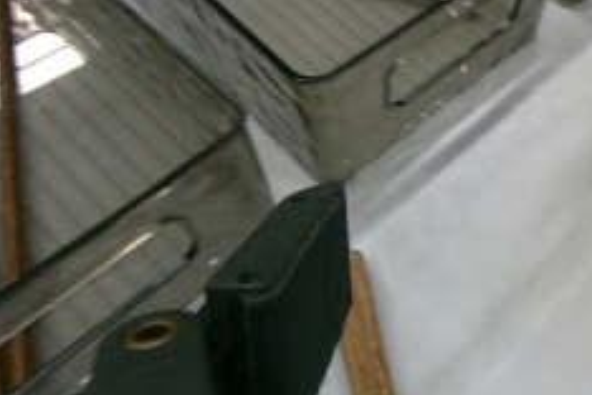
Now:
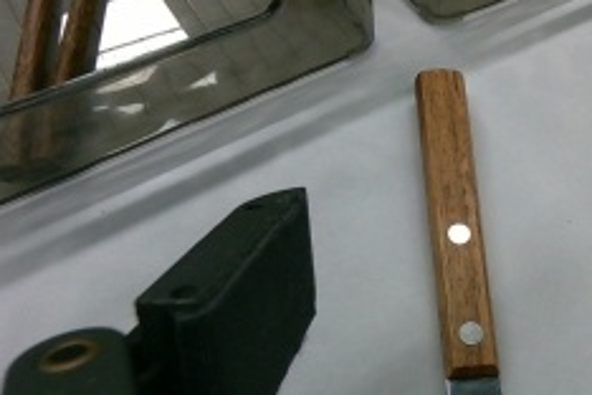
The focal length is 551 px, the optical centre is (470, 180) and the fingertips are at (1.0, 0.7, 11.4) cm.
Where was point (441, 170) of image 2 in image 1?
[355, 353]
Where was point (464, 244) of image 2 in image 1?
out of view
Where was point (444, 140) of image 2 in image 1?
[353, 323]
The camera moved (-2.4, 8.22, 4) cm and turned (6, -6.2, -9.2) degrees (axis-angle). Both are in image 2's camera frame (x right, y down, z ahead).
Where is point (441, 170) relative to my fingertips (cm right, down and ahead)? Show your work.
In image 1: (355, 353)
Lens distortion: small
With the camera's turn undone = (355, 353) rotated by (-6, 6.2, 9.2) degrees = (382, 398)
Disparity in y = 398 − 170 = 228 px
Pixels from centre = 398 − 180 = 218 px
Depth = (focal length × move down − pixels from centre × move ahead) / disparity = (551 × 8.22 − 218 × 4) / 228 = (4529.22 − 872) / 228 = 3657.22 / 228 = 16.0 cm
Right of the camera = (x − centre x) × depth / focal length = (441 − 470) × 16.0 / 551 = -0.8 cm
Down from the camera = (y − centre y) × depth / focal length = (170 − 180) × 16.0 / 551 = -0.3 cm
Offset = (right, down, depth) − fingertips = (-0.8, -0.3, 16.0) − (1.0, 0.7, 11.4) = (-1.8, -1.0, 4.6) cm
If I closed now, would that point be between the fingertips? no
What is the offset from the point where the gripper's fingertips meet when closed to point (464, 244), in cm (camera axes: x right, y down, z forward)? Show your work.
In image 1: out of view, so can't triangulate
Estimated depth ≈ 14.9 cm
Right of the camera = (x − centre x) × depth / focal length = (464 − 470) × 14.9 / 551 = -0.2 cm
Down from the camera = (y − centre y) × depth / focal length = (244 − 180) × 14.9 / 551 = 1.7 cm
Offset = (right, down, depth) − fingertips = (-0.2, 1.7, 14.9) − (1.0, 0.7, 11.4) = (-1.2, 1.0, 3.5) cm
If I closed now, would that point be between the fingertips? no
